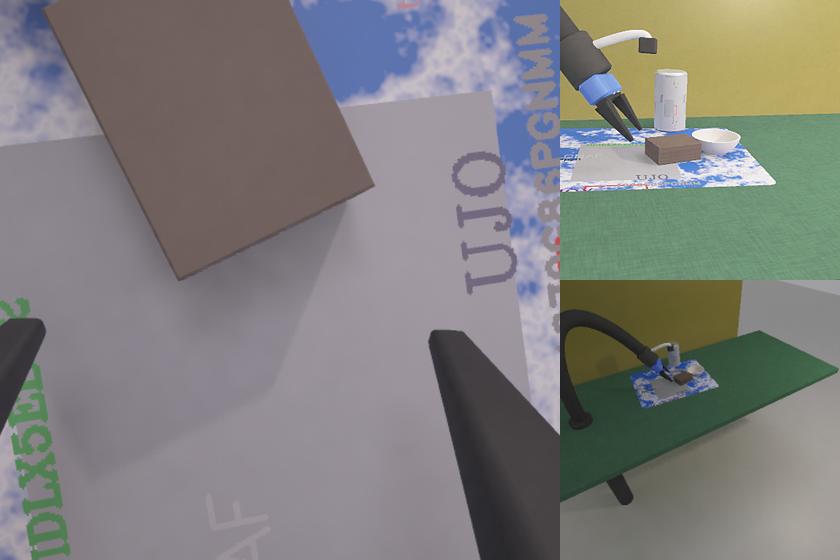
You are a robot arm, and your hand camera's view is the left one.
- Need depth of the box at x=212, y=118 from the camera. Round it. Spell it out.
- five inches
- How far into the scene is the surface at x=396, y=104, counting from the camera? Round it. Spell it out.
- seven inches
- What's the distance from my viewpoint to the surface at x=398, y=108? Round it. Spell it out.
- seven inches
